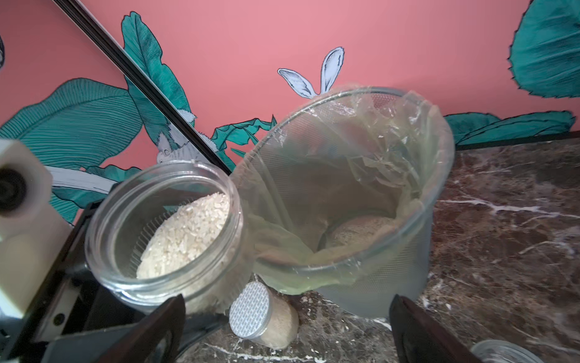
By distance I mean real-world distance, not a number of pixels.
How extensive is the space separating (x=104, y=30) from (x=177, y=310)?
83.5 centimetres

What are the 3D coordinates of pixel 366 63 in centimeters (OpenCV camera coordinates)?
(16.5, -23.9, 46.4)

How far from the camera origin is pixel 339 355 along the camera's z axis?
36.1cm

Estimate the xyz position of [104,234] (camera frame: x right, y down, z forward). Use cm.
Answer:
(-10.3, 2.8, 11.2)

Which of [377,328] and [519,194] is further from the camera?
[519,194]

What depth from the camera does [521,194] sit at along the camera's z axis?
0.384 m

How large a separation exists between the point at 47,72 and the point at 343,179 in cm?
75.9

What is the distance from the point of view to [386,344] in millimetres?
342

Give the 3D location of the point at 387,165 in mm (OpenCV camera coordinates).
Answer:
(156, -24, 338)

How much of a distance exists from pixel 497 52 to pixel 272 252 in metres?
0.508

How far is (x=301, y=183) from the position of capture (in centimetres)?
40.4

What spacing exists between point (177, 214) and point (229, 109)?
60.1 cm

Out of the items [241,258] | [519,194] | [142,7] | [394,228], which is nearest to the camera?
[241,258]

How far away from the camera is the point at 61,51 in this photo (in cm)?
53.4

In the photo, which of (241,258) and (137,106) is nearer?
(241,258)

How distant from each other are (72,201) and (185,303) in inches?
26.61

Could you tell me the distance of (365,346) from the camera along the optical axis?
0.353 meters

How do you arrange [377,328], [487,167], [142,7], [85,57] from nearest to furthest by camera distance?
[377,328] < [487,167] < [142,7] < [85,57]

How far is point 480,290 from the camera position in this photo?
0.331 m

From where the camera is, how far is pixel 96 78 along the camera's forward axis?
1.937 feet

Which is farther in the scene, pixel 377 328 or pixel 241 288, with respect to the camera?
pixel 377 328

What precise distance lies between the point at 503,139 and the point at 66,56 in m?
1.086

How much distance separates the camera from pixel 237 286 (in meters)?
0.119
